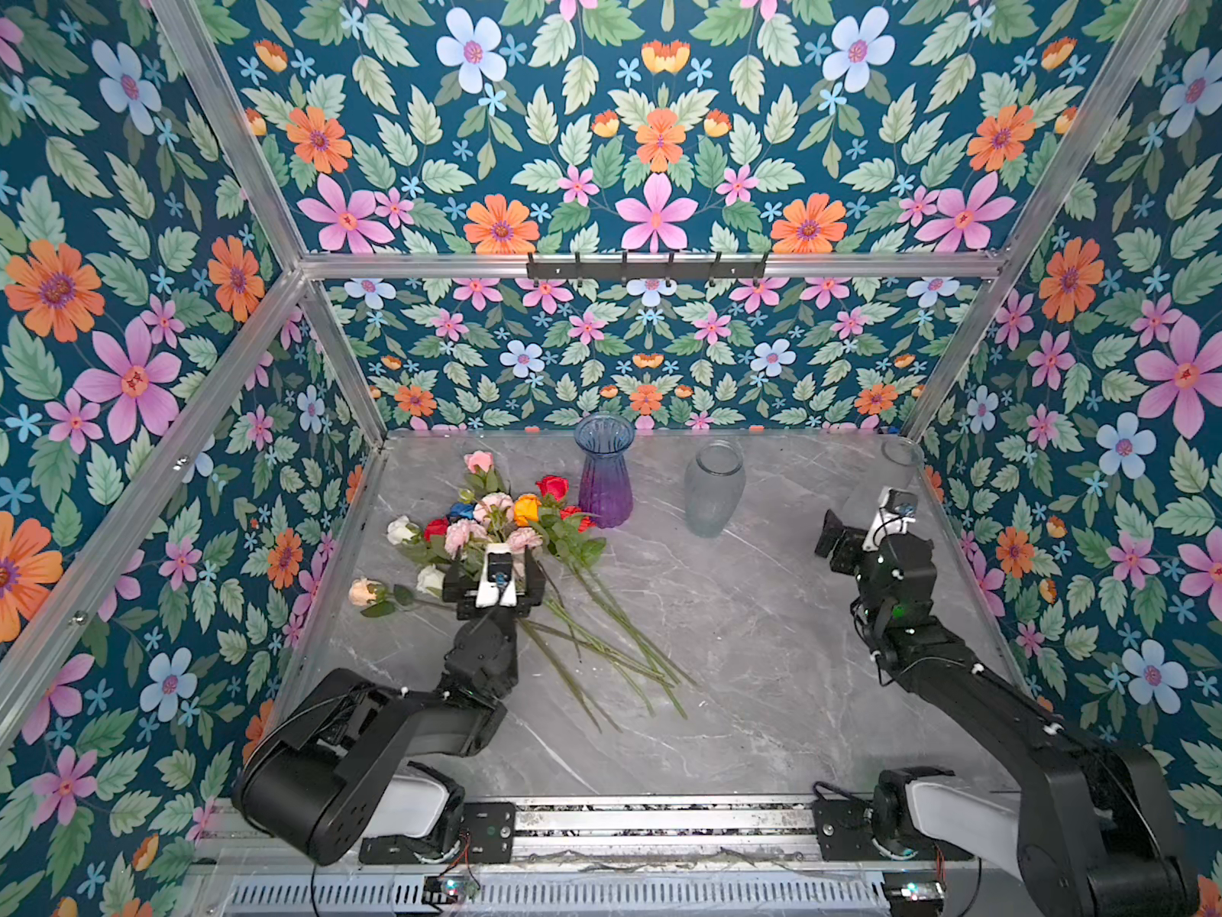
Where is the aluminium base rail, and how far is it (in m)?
(649, 857), 0.734 m
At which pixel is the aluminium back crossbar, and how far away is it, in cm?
(653, 268), 94.3 cm
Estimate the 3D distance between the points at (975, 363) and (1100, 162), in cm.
35.1
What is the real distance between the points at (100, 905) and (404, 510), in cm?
64.9
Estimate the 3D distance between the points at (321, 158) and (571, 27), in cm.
40.9
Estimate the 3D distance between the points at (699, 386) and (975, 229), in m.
0.53
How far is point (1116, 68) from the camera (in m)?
0.73
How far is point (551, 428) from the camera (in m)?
1.24
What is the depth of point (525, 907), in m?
0.70
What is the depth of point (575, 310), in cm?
102.8
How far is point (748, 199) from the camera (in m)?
0.88
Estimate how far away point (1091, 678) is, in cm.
80.8
